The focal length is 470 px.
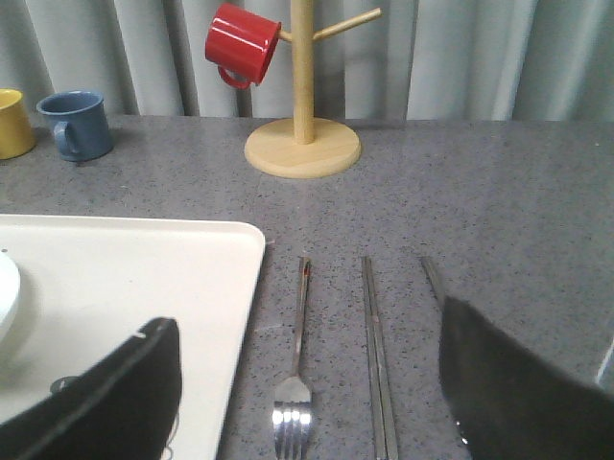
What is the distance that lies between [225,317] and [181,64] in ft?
1.466

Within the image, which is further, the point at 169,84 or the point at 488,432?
the point at 169,84

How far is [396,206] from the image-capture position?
1.640 ft

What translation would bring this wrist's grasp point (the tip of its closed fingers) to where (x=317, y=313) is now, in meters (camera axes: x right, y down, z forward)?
(0.007, 0.044, 0.263)

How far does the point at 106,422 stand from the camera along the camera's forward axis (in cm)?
7.8

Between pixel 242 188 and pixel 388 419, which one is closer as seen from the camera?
pixel 388 419

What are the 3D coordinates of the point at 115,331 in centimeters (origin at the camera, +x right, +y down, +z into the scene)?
(-14.6, 8.7, 36.8)

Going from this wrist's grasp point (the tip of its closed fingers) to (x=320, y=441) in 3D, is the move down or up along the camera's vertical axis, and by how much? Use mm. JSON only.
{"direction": "down", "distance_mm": 106}

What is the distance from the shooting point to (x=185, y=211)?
49.8 cm

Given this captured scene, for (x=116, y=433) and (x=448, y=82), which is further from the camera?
(x=448, y=82)

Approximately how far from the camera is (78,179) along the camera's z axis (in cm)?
55.5

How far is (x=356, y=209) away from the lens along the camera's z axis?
0.497 m

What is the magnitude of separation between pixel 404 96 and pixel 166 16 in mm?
345

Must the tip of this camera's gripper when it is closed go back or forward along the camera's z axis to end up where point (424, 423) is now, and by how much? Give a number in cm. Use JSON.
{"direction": "forward", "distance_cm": 18.7}

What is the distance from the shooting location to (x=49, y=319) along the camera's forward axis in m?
0.378

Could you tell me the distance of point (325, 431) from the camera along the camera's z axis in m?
0.300

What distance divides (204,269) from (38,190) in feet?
0.829

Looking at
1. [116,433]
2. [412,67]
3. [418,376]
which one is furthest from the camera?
[412,67]

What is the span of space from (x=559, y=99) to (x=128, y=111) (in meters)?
0.622

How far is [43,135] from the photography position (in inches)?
25.64

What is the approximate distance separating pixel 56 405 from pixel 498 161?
22.65 inches

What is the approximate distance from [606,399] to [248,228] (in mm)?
391

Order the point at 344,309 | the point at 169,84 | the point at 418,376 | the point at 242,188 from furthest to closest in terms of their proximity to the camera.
1. the point at 169,84
2. the point at 242,188
3. the point at 344,309
4. the point at 418,376

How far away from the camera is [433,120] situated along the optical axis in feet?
2.196

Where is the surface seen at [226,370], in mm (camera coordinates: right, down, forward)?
(-55, 108, 337)

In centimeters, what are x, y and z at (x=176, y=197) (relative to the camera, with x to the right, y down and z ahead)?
(-14.1, -2.3, 52.1)

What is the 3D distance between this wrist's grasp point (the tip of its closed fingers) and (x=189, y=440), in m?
0.221
